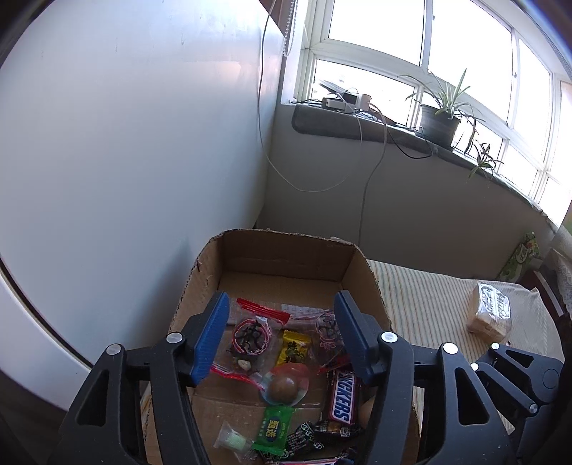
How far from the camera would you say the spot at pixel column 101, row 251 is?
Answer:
10.4 centimetres
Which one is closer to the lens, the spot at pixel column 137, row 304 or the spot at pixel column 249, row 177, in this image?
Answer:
the spot at pixel column 137, row 304
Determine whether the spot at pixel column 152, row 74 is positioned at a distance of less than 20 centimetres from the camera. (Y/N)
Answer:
Y
